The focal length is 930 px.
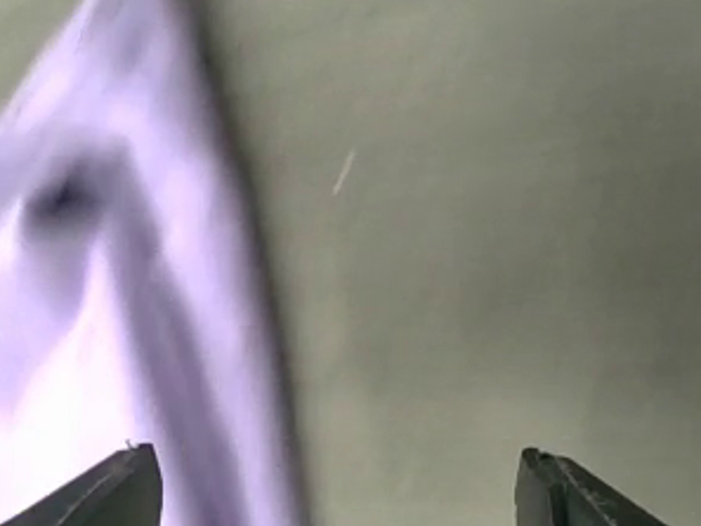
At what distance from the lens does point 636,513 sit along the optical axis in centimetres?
11.0

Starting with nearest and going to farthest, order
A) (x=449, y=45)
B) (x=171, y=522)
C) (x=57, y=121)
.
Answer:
(x=449, y=45), (x=171, y=522), (x=57, y=121)

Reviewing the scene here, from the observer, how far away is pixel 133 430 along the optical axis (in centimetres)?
20.4

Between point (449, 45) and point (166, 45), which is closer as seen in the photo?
point (449, 45)

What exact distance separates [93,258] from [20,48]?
0.223 feet

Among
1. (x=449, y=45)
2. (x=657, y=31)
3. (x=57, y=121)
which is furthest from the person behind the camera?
(x=57, y=121)

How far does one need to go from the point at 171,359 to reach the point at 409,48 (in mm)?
87

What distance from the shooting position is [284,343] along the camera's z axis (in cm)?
20.4

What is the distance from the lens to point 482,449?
18.0 cm

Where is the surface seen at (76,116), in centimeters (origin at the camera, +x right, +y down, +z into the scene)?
(-6.3, -3.3, 21.7)

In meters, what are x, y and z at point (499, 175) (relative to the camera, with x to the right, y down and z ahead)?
(0.027, -0.016, 0.173)

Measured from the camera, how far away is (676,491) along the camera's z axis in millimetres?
160

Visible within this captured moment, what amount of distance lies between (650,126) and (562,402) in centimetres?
5.1

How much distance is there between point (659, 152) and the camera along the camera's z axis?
0.157 m

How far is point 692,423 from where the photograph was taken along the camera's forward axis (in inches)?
6.21

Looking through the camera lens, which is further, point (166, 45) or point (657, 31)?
point (166, 45)

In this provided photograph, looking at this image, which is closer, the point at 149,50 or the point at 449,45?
the point at 449,45

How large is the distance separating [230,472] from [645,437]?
9.7 cm

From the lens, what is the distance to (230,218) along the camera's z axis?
20.4 cm

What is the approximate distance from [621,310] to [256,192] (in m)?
0.083

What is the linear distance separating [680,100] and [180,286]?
0.375 ft

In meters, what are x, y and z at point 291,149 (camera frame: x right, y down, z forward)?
(-0.012, -0.023, 0.198)

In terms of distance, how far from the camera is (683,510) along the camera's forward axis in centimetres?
16.0
